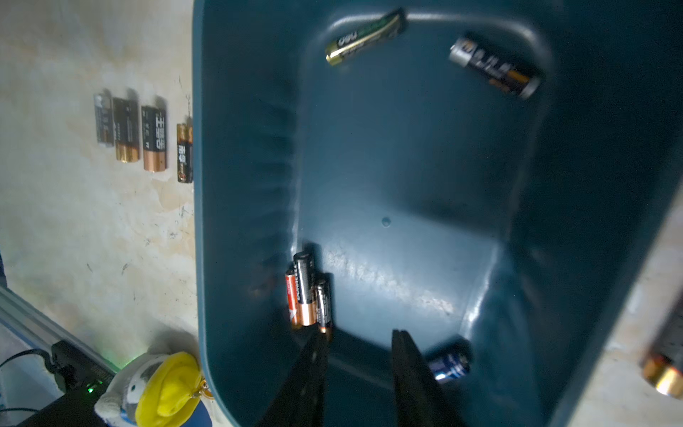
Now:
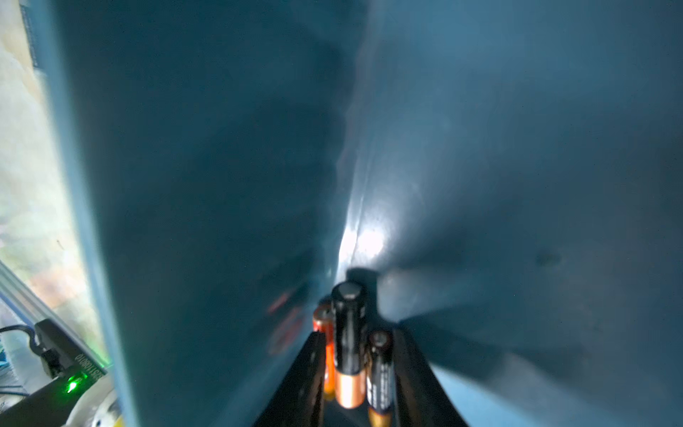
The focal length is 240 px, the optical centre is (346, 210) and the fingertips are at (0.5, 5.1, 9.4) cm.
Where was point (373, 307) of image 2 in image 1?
[317, 264]
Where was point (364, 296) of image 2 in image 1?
[311, 256]
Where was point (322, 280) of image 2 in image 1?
[287, 253]
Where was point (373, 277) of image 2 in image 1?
[313, 246]
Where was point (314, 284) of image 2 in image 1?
[283, 255]
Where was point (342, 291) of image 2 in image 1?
[298, 255]
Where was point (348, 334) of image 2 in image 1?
[304, 277]
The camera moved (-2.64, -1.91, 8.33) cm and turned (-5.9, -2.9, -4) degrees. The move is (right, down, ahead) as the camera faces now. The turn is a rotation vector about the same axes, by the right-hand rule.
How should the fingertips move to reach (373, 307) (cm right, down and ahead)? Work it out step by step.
In image 1: (317, 264)
Lens distortion: small
Without the rotation = (317, 264) rotated by (5.9, 2.9, 4) degrees = (327, 237)
Disparity in y = 237 - 307 = -70 px
Pixels from centre = 237 - 210 = 27 px
Depth = (focal length * move down - pixels from centre * move ahead) / disparity = (240 * (-1.91) - 27 * 8.33) / (-70) = (-458.4 - 224.91) / (-70) = -683.31 / (-70) = 9.8 cm
Right of the camera ≈ 1.1 cm
Down from the camera ≈ 3.7 cm
From the fingertips = (right, down, depth) - fingertips = (1.1, 3.7, 9.8) - (0.5, 5.1, 9.4) = (0.6, -1.4, 0.4) cm
Between the fingers? maybe
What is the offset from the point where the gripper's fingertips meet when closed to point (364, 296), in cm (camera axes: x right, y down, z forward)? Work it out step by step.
In image 1: (311, 256)
Lens distortion: small
Without the rotation = (311, 256) rotated by (5.9, 2.9, 4) degrees = (322, 229)
Disparity in y = 229 - 296 = -67 px
Pixels from centre = 229 - 210 = 19 px
Depth = (focal length * move down - pixels from centre * move ahead) / disparity = (240 * (-1.91) - 19 * 8.33) / (-67) = (-458.4 - 158.27) / (-67) = -616.67 / (-67) = 9.2 cm
Right of the camera ≈ 0.7 cm
Down from the camera ≈ 3.1 cm
From the fingertips = (right, down, depth) - fingertips = (0.7, 3.1, 9.2) - (0.5, 5.1, 9.4) = (0.2, -2.0, -0.2) cm
Between the fingers? no
